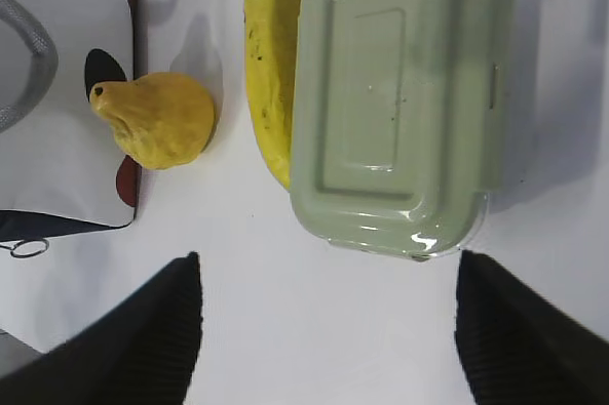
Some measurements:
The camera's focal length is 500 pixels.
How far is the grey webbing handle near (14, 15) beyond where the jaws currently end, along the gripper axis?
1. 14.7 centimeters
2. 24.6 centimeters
2.

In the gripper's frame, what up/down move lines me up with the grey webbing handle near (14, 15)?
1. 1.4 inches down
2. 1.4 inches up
2.

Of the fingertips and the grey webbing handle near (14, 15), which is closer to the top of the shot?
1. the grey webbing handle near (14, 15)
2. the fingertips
1.

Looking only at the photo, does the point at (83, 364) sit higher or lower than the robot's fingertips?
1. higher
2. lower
2.

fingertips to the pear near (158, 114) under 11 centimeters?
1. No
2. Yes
1.

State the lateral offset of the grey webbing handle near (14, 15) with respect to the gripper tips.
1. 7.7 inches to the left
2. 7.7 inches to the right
1.

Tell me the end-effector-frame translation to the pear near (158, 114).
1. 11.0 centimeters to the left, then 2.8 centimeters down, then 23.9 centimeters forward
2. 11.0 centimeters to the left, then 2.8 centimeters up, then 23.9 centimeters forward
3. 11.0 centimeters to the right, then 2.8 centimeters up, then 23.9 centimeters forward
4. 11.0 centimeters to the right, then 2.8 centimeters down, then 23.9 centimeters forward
1.

